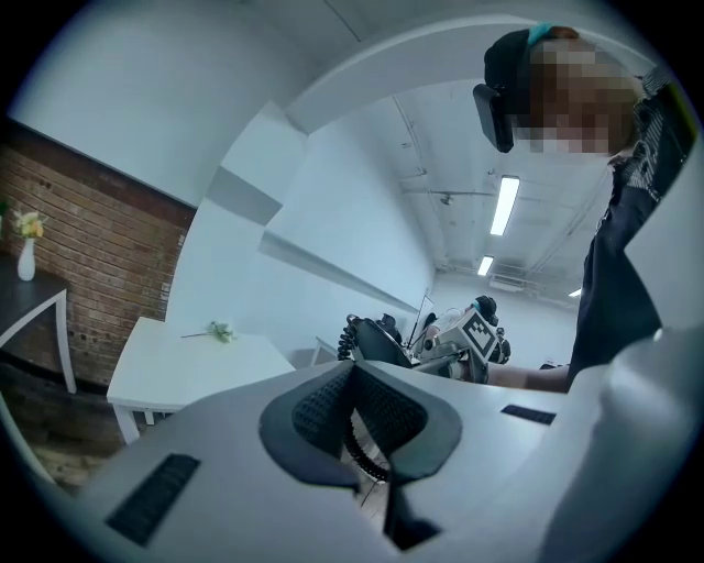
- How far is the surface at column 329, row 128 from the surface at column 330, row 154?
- approx. 26 cm
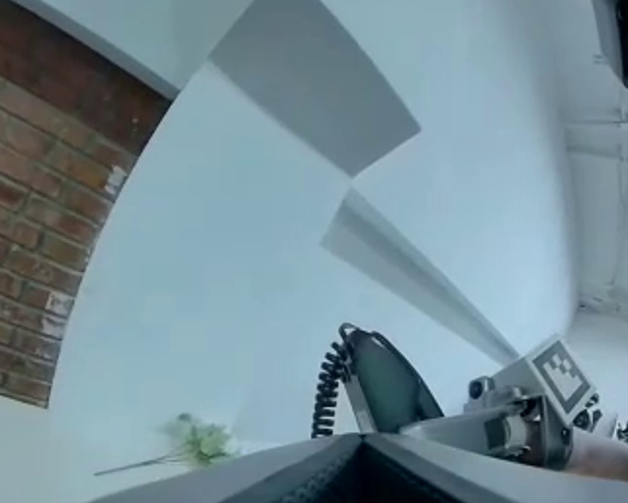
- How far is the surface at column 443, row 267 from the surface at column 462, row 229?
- approx. 18 cm
